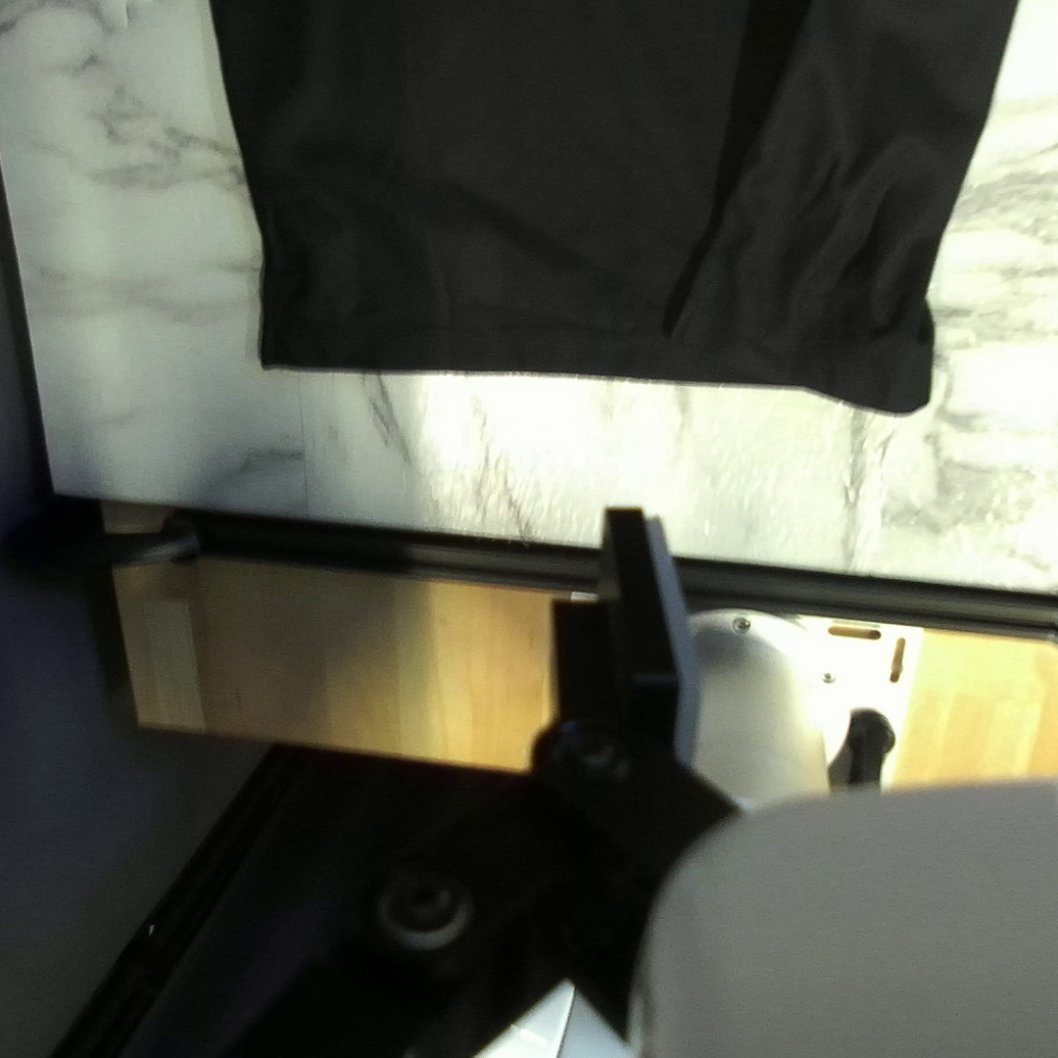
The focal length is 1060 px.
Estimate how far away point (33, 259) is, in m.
0.568
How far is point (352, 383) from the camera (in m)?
0.564
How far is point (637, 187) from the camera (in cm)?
49.2
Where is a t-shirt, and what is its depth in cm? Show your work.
Pixel: (622, 189)
Endpoints: (255, 206), (951, 206)
Size in pixels = 951 − 255 = 696 px
Actual size ≈ 32.8 cm
Depth = focal length × actual size / size in pixels = 1060 × 32.8 / 696 = 50.0 cm
